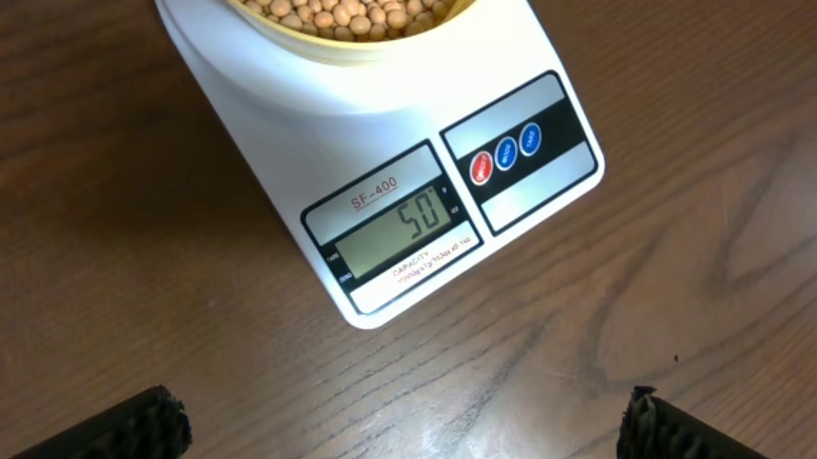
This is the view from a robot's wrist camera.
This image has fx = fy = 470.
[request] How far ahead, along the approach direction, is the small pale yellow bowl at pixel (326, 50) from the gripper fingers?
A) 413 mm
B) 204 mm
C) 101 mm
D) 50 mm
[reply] C) 101 mm
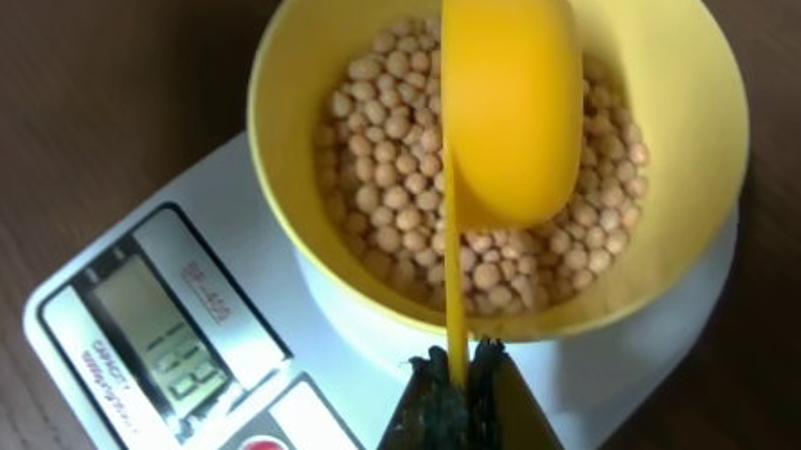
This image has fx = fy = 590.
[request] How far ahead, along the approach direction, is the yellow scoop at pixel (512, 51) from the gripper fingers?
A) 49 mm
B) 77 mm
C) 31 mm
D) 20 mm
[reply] A) 49 mm
